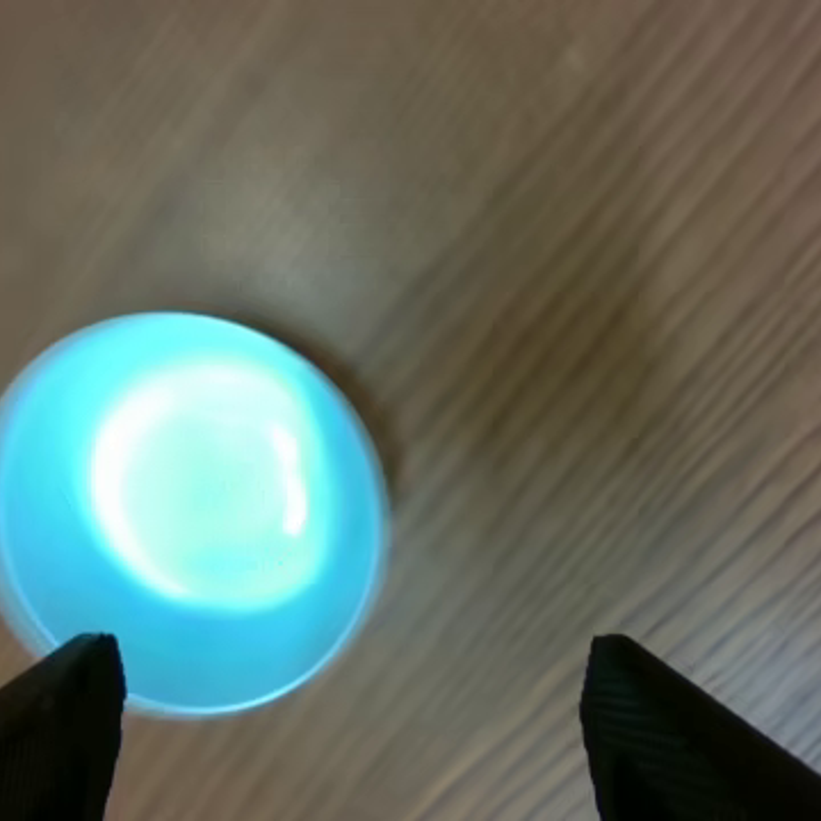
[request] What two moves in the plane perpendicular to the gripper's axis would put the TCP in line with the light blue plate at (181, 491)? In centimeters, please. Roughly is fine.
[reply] You'd move 6 cm to the left and 6 cm down.
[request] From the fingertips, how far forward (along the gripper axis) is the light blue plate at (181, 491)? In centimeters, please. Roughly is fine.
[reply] Estimated 15 cm.
